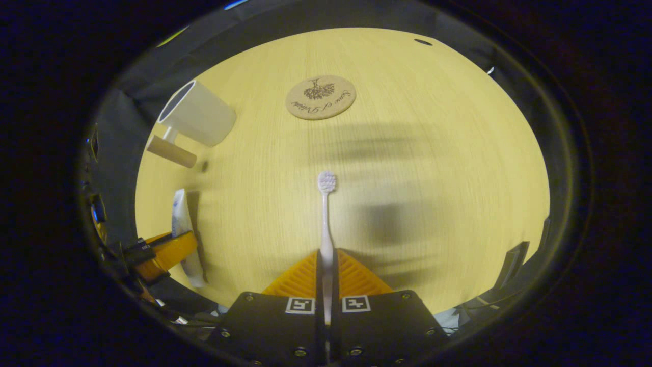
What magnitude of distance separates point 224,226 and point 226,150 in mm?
118

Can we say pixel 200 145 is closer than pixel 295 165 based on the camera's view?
No

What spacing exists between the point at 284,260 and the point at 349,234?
75 millimetres

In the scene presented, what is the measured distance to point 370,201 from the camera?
0.490ft

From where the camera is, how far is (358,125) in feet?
0.547

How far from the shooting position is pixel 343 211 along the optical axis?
0.153m

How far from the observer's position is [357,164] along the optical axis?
0.159 metres

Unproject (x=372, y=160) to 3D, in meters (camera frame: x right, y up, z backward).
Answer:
(0.046, 0.030, -0.156)

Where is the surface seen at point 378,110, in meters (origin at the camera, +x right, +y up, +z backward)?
(0.061, 0.102, -0.166)

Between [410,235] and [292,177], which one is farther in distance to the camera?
[292,177]

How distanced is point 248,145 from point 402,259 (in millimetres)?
231

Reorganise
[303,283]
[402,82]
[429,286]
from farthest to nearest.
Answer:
[402,82], [429,286], [303,283]

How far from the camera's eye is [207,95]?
0.134m

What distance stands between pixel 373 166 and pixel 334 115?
0.082 m

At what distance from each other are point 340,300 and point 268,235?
0.390 ft

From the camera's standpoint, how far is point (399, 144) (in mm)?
154

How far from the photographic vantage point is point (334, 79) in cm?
18.5

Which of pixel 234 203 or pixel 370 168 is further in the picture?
pixel 234 203

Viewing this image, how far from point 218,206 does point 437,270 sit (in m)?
0.274

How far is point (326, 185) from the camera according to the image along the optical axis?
0.155 metres

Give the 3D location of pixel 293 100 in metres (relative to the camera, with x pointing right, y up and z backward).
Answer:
(-0.044, 0.132, -0.188)

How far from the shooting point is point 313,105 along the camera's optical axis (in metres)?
0.180

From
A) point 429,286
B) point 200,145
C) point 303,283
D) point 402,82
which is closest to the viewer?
point 303,283
